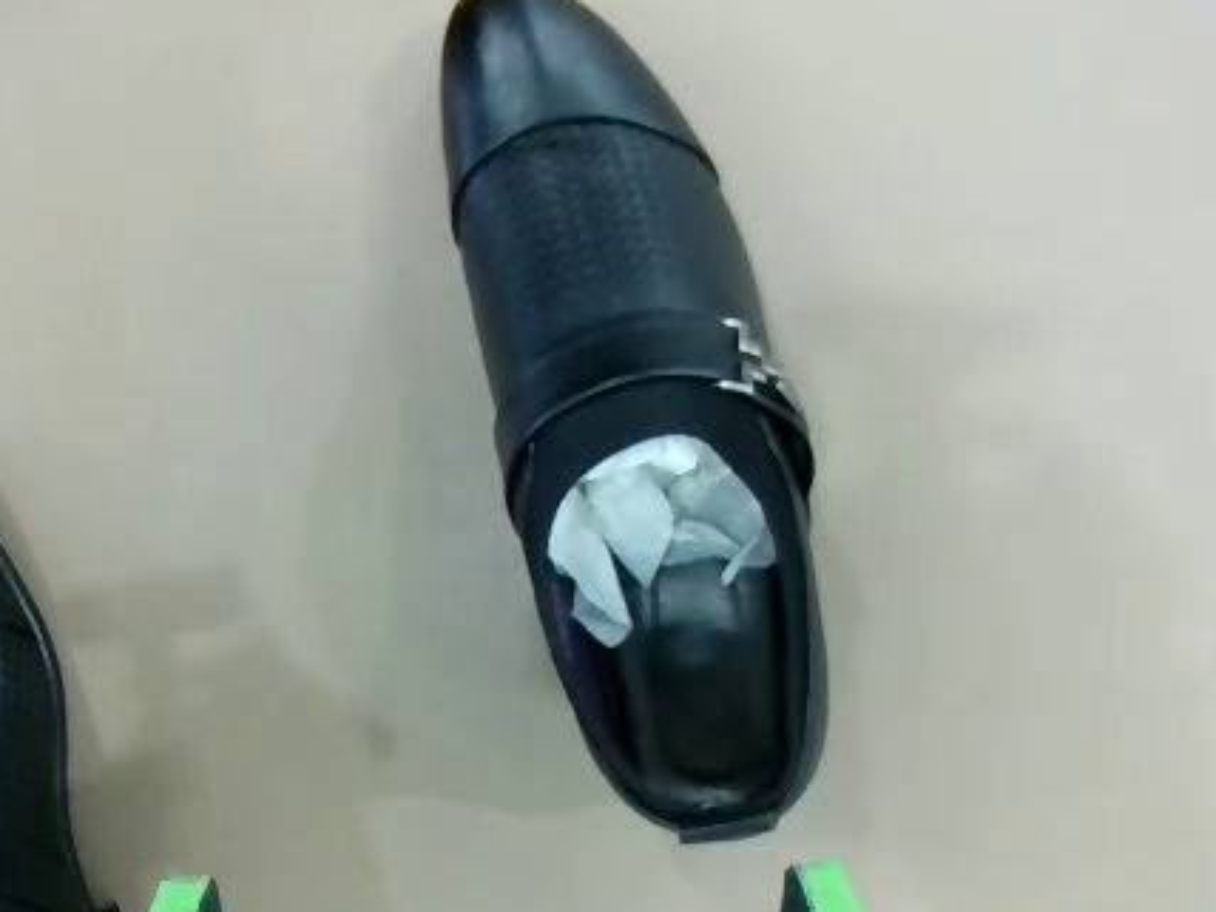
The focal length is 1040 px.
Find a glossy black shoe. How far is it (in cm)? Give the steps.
Location: (606, 259)
Endpoints: (497, 431), (775, 375)
Size in the image = √((775 − 497)² + (431 − 375)²) = 284 px
Actual size ≈ 7.5 cm
Distance = focal length × actual size / size in the image = 1040 × 7.5 / 284 = 27.5 cm
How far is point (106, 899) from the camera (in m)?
0.399
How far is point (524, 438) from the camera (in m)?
0.261
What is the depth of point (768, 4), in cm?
30.6
